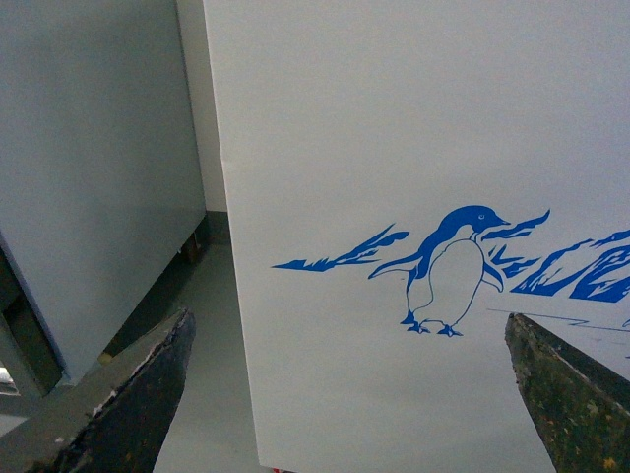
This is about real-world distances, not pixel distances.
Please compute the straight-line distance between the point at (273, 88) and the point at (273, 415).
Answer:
0.376 meters
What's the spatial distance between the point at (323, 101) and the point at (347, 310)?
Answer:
0.190 meters
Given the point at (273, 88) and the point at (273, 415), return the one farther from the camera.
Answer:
the point at (273, 415)
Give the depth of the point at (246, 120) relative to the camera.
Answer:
0.285 meters
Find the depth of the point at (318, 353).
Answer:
0.404 meters
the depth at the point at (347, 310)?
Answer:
0.368 meters
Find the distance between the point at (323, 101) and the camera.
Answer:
0.269 meters
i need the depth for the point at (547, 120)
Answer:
0.254 meters
